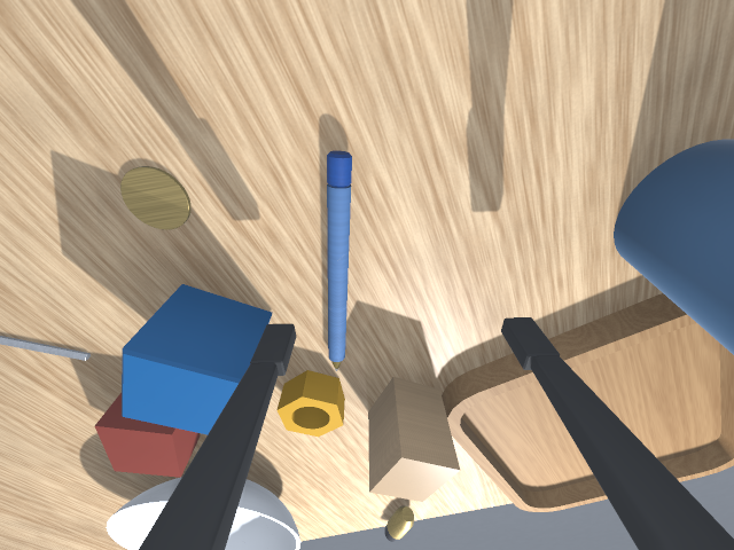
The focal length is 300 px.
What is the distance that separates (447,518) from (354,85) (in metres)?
2.693

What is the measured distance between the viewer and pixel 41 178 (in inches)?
4.22

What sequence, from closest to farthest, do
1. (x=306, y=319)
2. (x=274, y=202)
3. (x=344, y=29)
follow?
(x=344, y=29) < (x=274, y=202) < (x=306, y=319)

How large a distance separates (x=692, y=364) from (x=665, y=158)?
125 millimetres

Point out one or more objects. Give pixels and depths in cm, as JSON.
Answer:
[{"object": "nut", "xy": [312, 394], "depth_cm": 15.2}, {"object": "pen", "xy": [337, 250], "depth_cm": 11.4}, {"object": "bowl", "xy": [243, 528], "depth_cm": 25.7}, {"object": "tray", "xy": [634, 383], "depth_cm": 16.7}, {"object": "block", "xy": [410, 441], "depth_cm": 13.8}, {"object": "coin", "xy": [155, 197], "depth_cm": 10.9}]

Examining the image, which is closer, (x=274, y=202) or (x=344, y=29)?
(x=344, y=29)

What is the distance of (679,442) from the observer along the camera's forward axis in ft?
0.660

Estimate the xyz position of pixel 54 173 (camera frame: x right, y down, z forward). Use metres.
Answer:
(-0.113, -0.037, 0.106)

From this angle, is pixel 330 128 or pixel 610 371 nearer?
pixel 330 128

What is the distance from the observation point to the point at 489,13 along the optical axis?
8.4cm

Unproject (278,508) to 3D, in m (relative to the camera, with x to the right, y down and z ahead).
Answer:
(-0.062, 0.162, 0.205)

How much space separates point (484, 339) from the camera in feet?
0.500

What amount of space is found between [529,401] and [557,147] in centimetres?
14.3

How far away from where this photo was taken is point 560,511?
2.011 metres

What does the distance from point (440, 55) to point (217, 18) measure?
0.215 ft

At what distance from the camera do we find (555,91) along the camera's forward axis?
9.4 cm

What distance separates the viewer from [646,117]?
9.9 cm

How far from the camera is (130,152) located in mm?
103
